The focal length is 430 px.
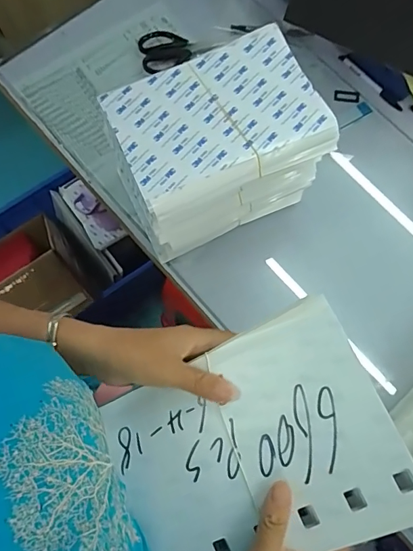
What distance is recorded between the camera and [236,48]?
514mm

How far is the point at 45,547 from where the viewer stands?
8.85 inches

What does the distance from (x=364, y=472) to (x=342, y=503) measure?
2.8 cm

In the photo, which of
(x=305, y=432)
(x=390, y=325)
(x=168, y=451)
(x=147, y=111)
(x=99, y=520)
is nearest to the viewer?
(x=99, y=520)

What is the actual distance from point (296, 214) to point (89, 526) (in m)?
0.496

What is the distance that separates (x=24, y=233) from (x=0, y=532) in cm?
116.0

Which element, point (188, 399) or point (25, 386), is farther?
point (188, 399)

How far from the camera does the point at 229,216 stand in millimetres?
575

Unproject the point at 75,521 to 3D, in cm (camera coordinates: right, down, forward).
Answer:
(-8.0, 15.0, 24.8)

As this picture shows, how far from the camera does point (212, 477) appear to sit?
1.073 feet

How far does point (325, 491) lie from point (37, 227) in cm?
116.6

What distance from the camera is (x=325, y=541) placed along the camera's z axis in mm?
296

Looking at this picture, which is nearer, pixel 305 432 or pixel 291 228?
pixel 305 432

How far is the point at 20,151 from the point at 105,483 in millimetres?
1686

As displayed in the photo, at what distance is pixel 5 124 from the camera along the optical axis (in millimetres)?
1642

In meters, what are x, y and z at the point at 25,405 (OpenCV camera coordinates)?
(-0.112, 0.081, 0.260)

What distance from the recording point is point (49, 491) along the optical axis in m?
0.245

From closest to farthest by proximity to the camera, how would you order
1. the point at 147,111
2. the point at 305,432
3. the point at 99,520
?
the point at 99,520 → the point at 305,432 → the point at 147,111

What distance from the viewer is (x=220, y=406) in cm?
34.0

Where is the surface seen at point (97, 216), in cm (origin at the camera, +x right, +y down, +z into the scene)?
(-29.9, -15.5, 119.2)

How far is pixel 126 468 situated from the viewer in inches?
13.87

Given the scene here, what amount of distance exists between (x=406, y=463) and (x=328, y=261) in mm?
375

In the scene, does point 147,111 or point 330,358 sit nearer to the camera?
point 330,358
